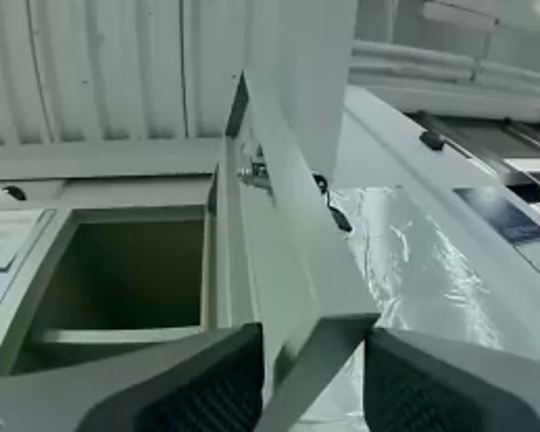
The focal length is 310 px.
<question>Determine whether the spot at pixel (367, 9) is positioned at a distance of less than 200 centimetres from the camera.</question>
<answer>Nope.</answer>
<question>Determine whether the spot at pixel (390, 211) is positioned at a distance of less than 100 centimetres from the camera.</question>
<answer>Yep.</answer>
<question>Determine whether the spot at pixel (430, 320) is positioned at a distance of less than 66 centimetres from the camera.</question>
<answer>Yep.</answer>
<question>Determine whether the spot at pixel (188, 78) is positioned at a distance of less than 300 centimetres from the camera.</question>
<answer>Yep.</answer>
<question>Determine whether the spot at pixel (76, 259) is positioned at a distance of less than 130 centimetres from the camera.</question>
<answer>Yep.</answer>
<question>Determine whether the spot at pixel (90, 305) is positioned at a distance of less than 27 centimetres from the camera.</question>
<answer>Nope.</answer>
